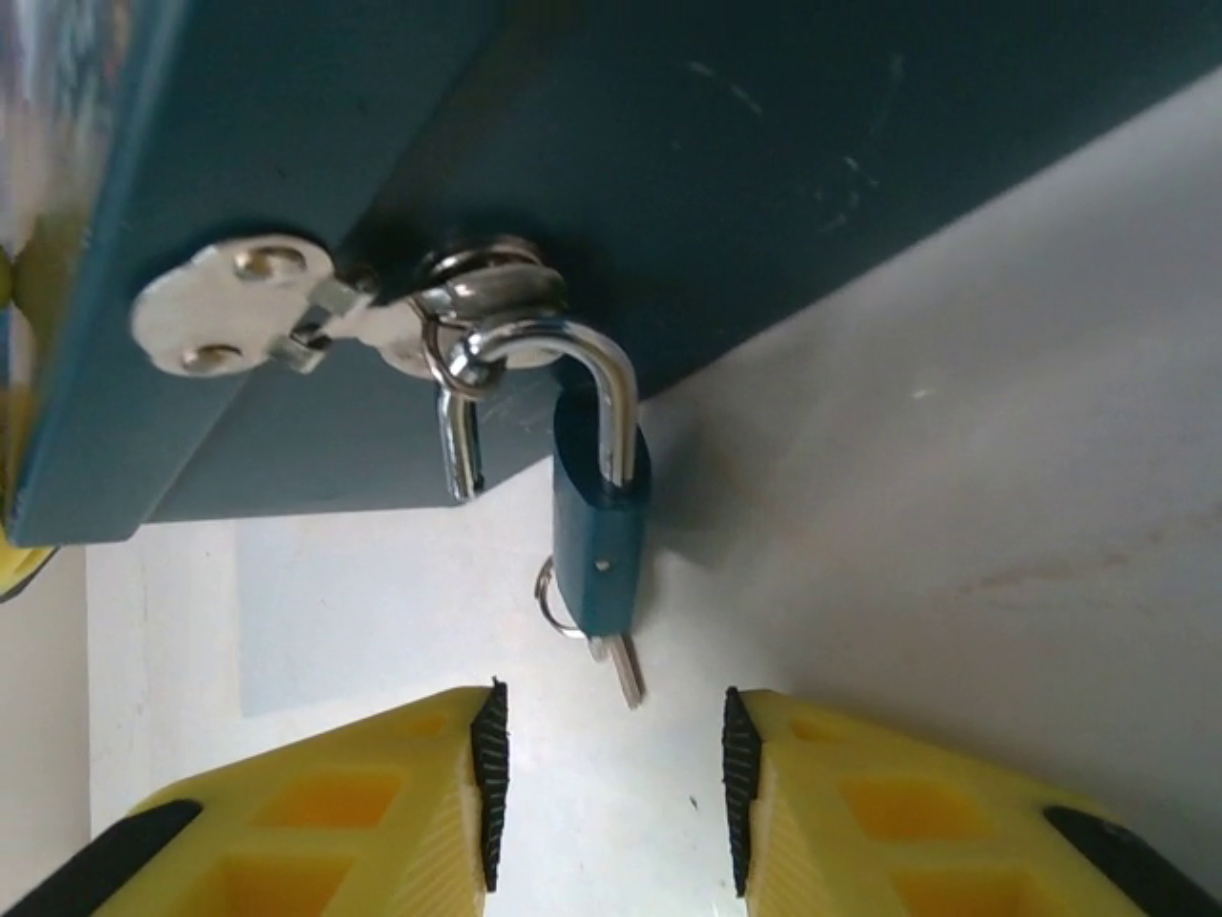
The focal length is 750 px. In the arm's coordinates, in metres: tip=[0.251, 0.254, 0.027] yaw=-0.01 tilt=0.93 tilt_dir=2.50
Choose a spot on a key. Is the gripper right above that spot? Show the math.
Key: at (623, 669)
Where the gripper would land: (710, 699)
Error right in the image: about -0.017 m
Error up in the image: about 0.001 m
Image right, in the arm's axes = (cos(yaw), sin(yaw)) = (cos(-0.01), sin(-0.01)) = (1.000, -0.010)
Image up, in the arm's axes = (-sin(yaw), cos(yaw)) = (0.010, 1.000)
Move = error right * image right + error up * image up = -0.017 * (1.000, -0.010) + 0.001 * (0.010, 1.000) = (-0.017, 0.001) m
Target = tip + move = (0.251, 0.254) + (-0.017, 0.001) = (0.234, 0.255) m
Length of the move = sqrt((-0.017)^2 + 0.001^2) = 0.017 m
Lined up (within 0.02 m)? 0.017 < 0.02, so yes
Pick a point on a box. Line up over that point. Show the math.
Box: at (804, 153)
Where the gripper would land: (710, 699)
Error right in the image: about 0.033 m
Error up in the image: about 0.058 m
Image right, in the arm's axes = (cos(yaw), sin(yaw)) = (cos(-0.01), sin(-0.01)) = (1.000, -0.010)
Image up, in the arm's axes = (-sin(yaw), cos(yaw)) = (0.010, 1.000)
Move = error right * image right + error up * image up = 0.033 * (1.000, -0.010) + 0.058 * (0.010, 1.000) = (0.034, 0.058) m
Target = tip + move = (0.251, 0.254) + (0.034, 0.058) = (0.285, 0.312) m
Length of the move = sqrt(0.034^2 + 0.058^2) = 0.067 m
Lined up before moving (within 0.02 m)? 0.067 >= 0.02, so no
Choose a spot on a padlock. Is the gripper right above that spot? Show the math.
Padlock: at (600, 545)
Where the gripper would land: (710, 699)
Error right in the image: about -0.003 m
Error up in the image: about 0.023 m
Image right, in the arm's axes = (cos(yaw), sin(yaw)) = (cos(-0.01), sin(-0.01)) = (1.000, -0.010)
Image up, in the arm's axes = (-sin(yaw), cos(yaw)) = (0.010, 1.000)
Move = error right * image right + error up * image up = -0.003 * (1.000, -0.010) + 0.023 * (0.010, 1.000) = (-0.003, 0.023) m
Target = tip + move = (0.251, 0.254) + (-0.003, 0.023) = (0.248, 0.277) m
Length of the move = sqrt((-0.003)^2 + 0.023^2) = 0.023 m
Lined up (within 0.02 m)? 0.023 >= 0.02, so no
